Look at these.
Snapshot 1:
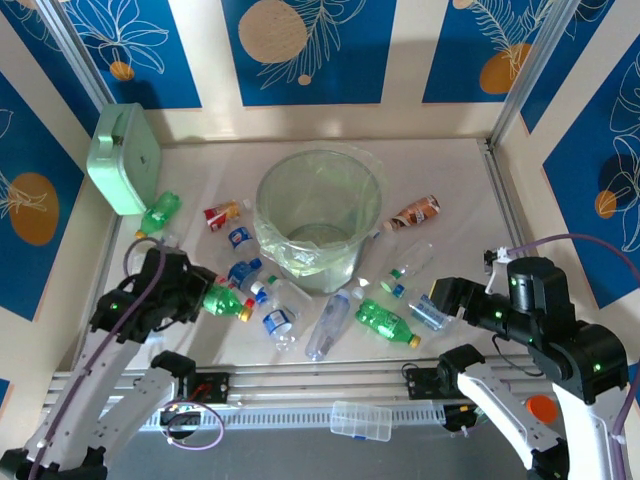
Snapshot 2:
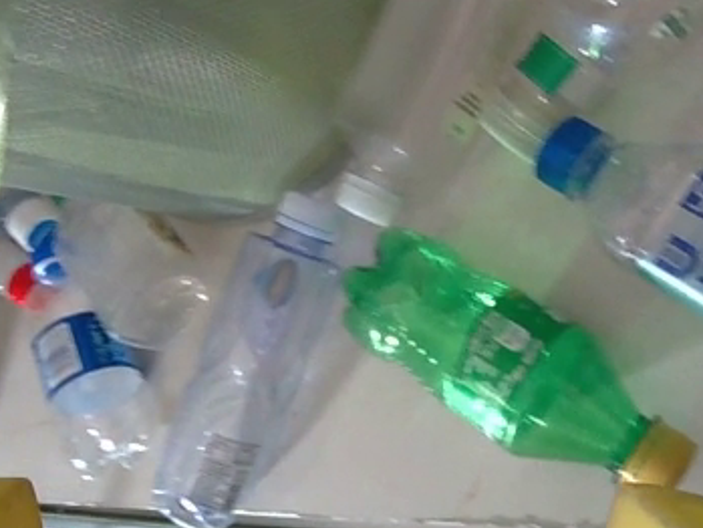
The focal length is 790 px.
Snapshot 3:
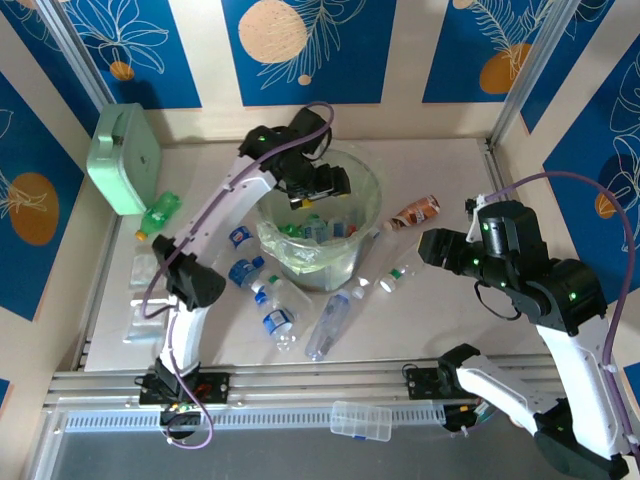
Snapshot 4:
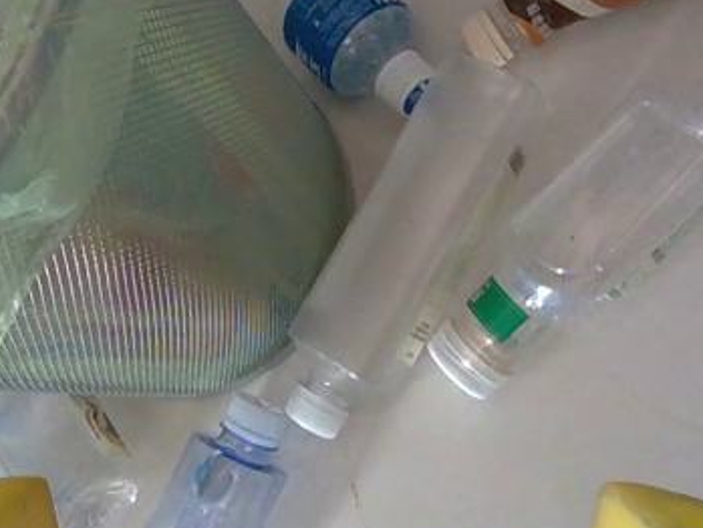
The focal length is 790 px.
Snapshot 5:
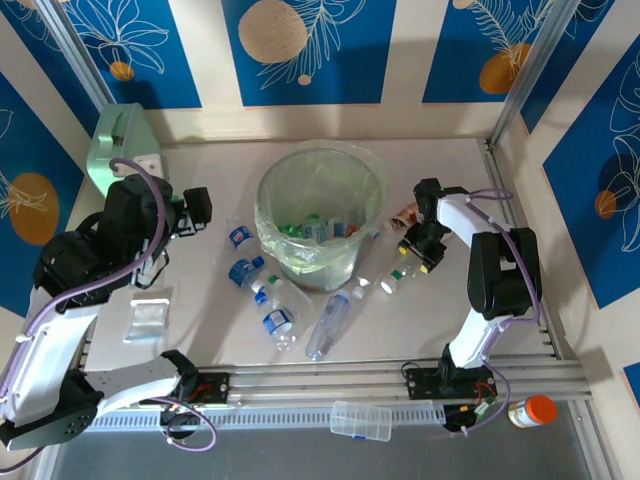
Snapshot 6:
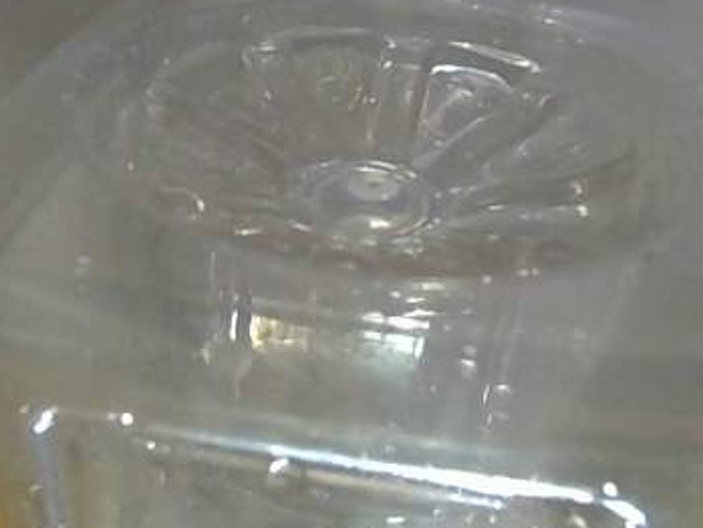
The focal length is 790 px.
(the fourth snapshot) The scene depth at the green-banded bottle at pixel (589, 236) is 36.1 cm.
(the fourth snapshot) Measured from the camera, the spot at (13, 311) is 24.3 cm away.
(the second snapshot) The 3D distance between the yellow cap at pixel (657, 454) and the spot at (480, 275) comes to 10.4 cm.
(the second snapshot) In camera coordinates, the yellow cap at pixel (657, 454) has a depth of 30.8 cm.
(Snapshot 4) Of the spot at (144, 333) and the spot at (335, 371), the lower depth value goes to the spot at (144, 333).
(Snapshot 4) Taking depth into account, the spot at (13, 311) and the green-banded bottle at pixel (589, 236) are 24.5 cm apart.
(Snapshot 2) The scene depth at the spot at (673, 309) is 34.8 cm.
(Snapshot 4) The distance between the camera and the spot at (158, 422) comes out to 46.4 cm.
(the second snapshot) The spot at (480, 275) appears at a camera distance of 36.2 cm.
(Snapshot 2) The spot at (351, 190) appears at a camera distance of 39.3 cm.
